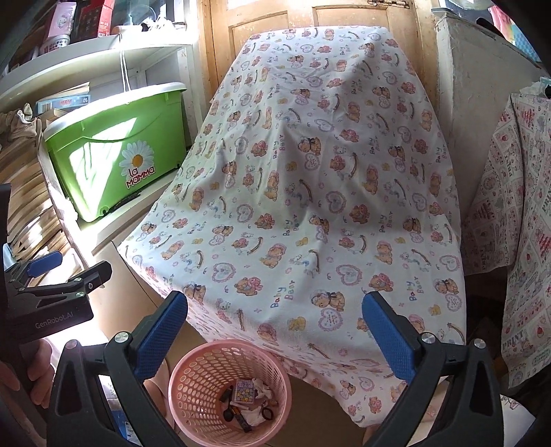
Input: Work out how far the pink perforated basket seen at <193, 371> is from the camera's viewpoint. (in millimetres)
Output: 367 mm.
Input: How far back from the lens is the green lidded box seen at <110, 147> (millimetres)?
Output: 360 mm.
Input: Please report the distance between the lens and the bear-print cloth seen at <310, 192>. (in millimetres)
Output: 336 mm.
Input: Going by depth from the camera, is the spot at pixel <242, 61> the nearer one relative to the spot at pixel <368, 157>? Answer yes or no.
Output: No.
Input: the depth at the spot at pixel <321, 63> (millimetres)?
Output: 337 mm.
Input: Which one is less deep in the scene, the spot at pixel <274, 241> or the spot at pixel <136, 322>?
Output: The spot at pixel <274, 241>.
